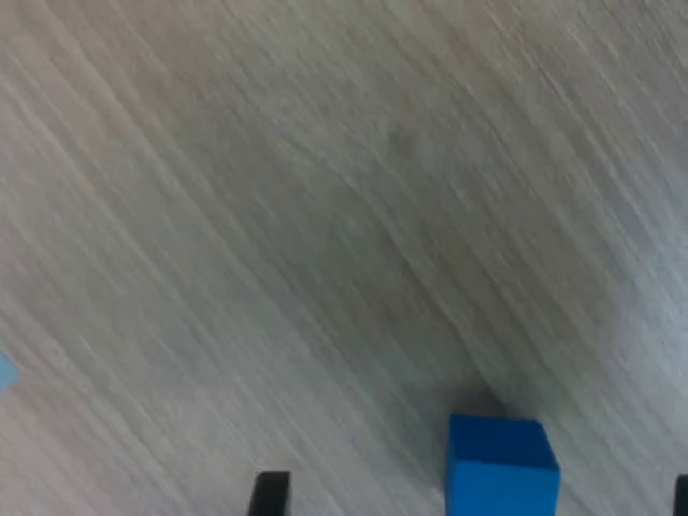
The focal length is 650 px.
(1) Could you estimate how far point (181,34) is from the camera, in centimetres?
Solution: approx. 16.9 centimetres
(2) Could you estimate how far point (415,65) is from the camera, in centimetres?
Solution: approx. 16.5 centimetres
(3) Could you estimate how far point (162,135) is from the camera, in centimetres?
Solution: approx. 17.6 centimetres
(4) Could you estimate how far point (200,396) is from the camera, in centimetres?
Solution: approx. 19.3 centimetres
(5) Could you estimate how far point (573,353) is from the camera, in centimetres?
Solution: approx. 17.9 centimetres
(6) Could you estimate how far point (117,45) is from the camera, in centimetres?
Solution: approx. 17.1 centimetres
